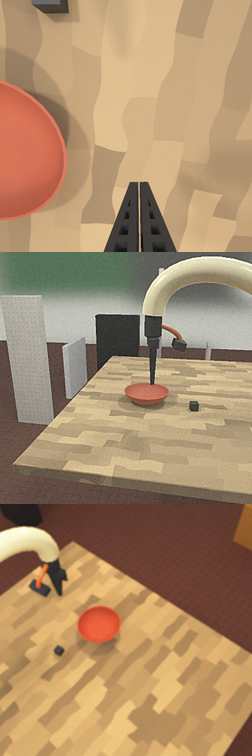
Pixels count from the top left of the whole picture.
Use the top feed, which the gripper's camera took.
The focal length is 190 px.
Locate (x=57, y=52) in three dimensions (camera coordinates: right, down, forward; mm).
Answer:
(-73, -78, 203)

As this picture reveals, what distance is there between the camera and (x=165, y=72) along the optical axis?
8.13 inches

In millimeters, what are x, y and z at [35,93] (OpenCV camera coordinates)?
(-101, -36, 215)

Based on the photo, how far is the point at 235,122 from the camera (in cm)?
22.0

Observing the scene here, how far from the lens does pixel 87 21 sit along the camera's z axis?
19.5cm

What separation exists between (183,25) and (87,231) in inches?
11.14

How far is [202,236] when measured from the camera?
26.2 cm

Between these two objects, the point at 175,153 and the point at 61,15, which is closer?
the point at 61,15

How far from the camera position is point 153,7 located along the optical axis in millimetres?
191

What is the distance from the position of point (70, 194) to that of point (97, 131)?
93 mm

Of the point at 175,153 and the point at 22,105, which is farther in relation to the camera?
the point at 175,153

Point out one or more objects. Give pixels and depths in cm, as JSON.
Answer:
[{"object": "bowl", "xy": [10, 151], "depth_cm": 22.8}]

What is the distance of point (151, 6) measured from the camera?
0.625 feet

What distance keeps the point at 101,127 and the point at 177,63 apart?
11.3 cm

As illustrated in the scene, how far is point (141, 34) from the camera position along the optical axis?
197mm

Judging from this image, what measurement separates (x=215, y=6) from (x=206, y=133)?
0.137m

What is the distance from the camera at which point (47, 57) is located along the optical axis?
205mm
